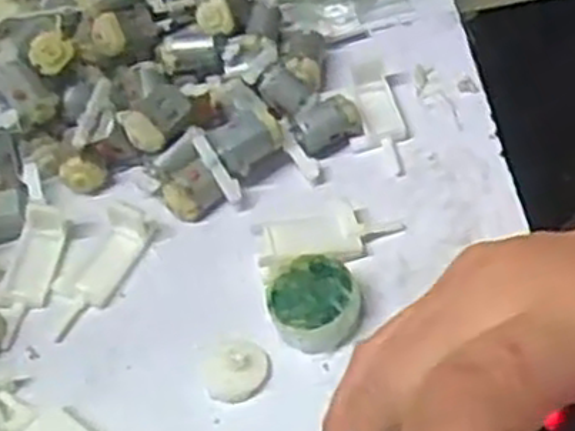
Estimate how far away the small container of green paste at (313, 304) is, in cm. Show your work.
Opposite edges: (314, 254), (313, 354)
Physical span: about 3.7 cm
Span in pixels = sqrt((314 - 313)^2 + (354 - 254)^2) = 100 px
Focal length: about 970 px
Distance from the camera = focal length * physical span / span in pixels = 970 * 3.7 / 100 = 35.9 cm
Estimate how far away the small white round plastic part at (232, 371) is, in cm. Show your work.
Opposite edges: (202, 371), (271, 371)
Physical span: about 2.5 cm
Span in pixels = 271 - 202 = 69 px
Distance from the camera = focal length * physical span / span in pixels = 970 * 2.5 / 69 = 35.1 cm
